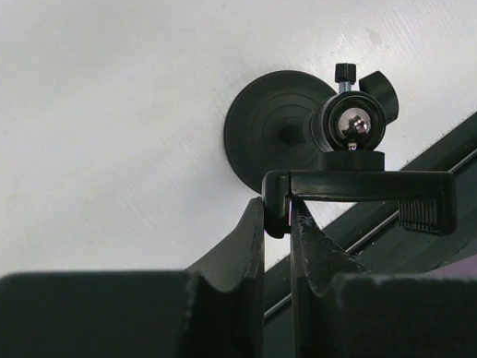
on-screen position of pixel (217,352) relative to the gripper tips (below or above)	Below.
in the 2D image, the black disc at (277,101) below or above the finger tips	Above.
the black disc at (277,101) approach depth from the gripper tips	6.1in.
